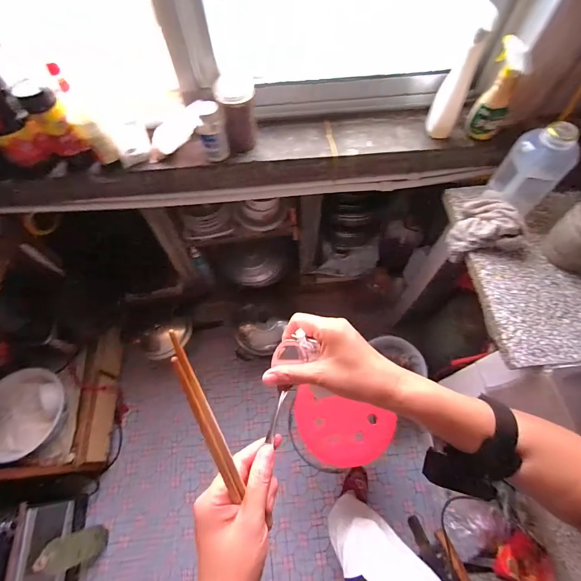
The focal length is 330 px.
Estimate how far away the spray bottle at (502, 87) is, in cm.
73.6
